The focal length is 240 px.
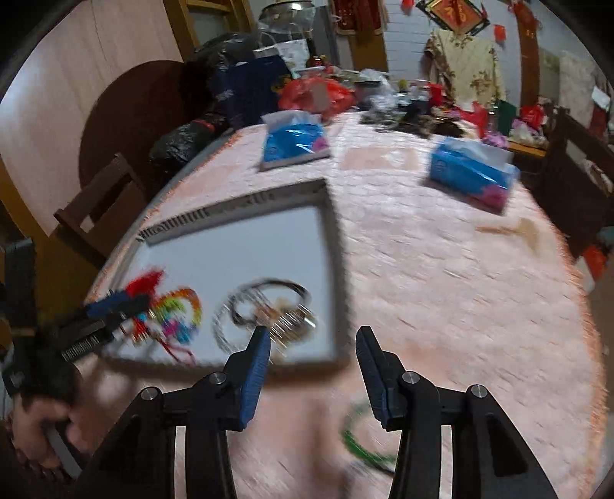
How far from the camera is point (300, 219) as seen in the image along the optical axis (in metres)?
0.300

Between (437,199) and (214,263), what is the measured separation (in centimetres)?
30.7

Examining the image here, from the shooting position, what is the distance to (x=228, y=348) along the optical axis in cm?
20.7

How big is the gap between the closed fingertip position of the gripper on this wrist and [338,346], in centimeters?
6.6

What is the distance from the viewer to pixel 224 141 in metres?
0.685

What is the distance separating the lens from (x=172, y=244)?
1.102ft

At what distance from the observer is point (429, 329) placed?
180 mm

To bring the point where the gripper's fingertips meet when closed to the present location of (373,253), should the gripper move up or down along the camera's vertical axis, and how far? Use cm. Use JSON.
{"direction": "up", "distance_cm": 5.6}

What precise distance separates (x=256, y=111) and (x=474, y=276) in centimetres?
82.3

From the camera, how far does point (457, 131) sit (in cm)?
40.8

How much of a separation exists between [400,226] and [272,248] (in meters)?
0.153

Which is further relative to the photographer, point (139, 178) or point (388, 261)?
point (139, 178)

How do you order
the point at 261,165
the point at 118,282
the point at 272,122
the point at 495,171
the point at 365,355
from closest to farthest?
the point at 365,355 → the point at 495,171 → the point at 118,282 → the point at 272,122 → the point at 261,165

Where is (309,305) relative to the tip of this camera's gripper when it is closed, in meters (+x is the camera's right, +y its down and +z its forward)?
(0.000, -0.006, 0.090)

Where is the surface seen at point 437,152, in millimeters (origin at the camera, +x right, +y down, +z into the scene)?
(188, -175, 277)

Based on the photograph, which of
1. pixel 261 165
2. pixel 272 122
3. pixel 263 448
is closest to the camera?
pixel 263 448

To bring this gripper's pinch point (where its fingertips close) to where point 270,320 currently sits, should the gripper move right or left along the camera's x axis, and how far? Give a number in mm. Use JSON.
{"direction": "left", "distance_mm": 37}

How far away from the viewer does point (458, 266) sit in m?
0.210

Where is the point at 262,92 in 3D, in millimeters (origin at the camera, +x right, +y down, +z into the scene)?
(-158, -618, 629)

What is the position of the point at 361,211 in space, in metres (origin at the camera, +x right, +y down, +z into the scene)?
(0.067, -0.077, 0.290)

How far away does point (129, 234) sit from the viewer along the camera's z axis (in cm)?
42.4

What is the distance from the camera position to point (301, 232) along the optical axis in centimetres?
28.4

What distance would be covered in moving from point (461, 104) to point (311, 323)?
2.893 meters

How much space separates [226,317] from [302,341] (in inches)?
3.37

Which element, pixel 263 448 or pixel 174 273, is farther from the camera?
pixel 174 273

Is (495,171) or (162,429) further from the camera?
(495,171)

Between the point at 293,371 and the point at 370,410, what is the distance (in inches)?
2.71
